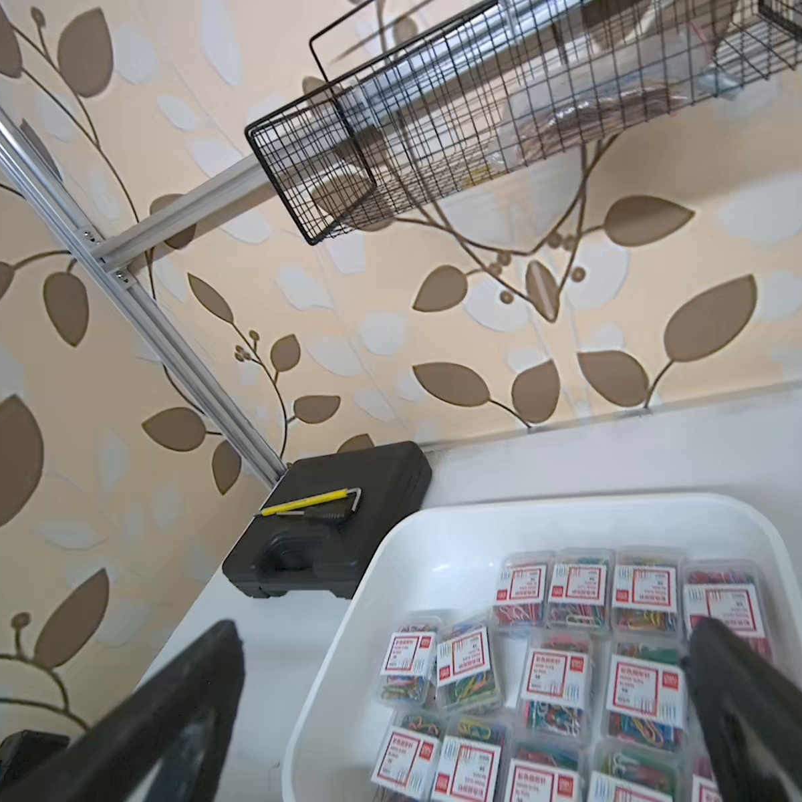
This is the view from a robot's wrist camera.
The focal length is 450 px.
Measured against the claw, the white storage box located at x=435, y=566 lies left.
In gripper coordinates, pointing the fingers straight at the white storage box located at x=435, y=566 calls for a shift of 0.031m to the left and 0.289m down.
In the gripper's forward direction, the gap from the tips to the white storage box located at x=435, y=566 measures 0.298m.
